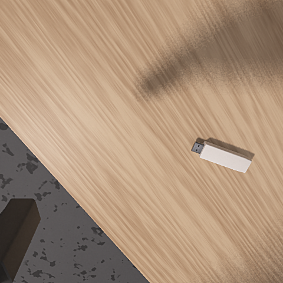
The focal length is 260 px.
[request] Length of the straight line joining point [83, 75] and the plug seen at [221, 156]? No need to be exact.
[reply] 4 inches
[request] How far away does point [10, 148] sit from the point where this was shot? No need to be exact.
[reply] 8 inches
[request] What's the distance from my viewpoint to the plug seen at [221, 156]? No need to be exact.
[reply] 7 inches
